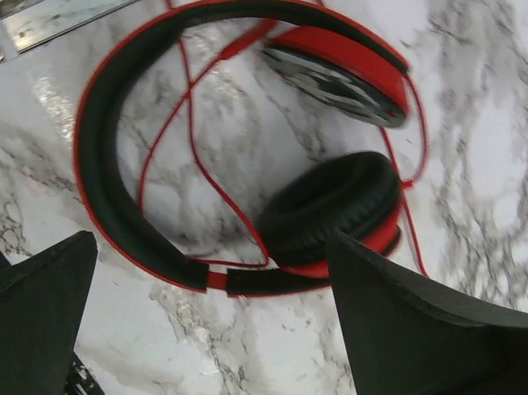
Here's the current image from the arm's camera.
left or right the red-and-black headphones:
Right
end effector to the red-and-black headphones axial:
77 mm
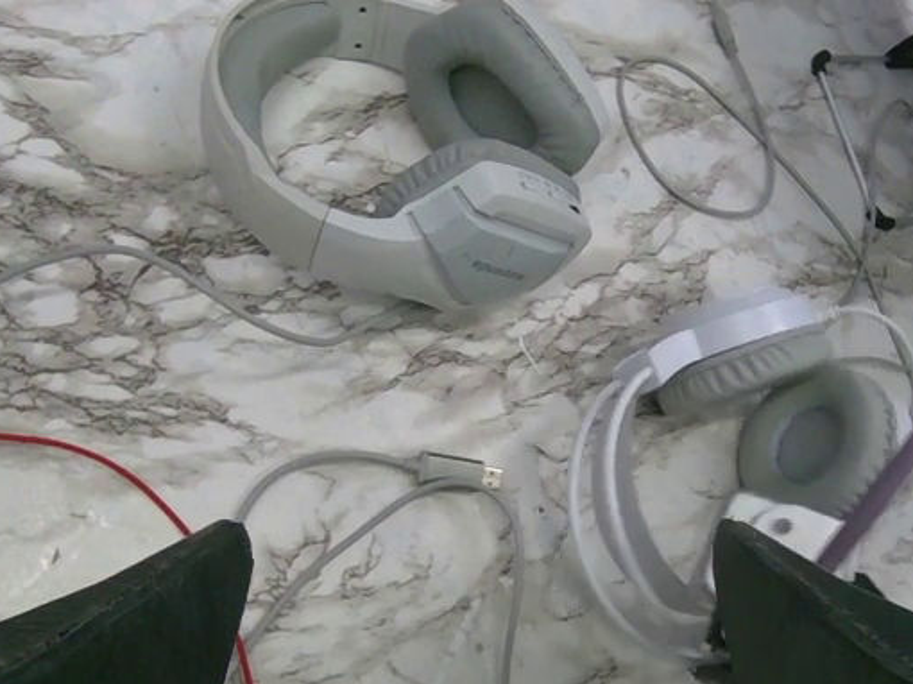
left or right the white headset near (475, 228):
Left
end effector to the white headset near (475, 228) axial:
229 mm
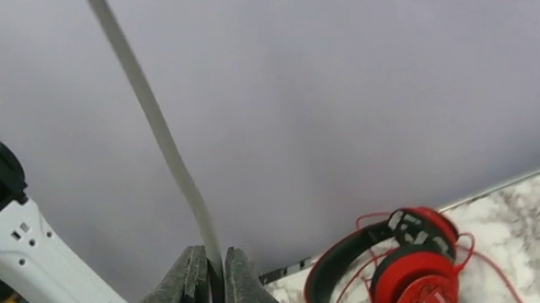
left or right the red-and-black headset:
Right
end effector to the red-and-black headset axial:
157 mm
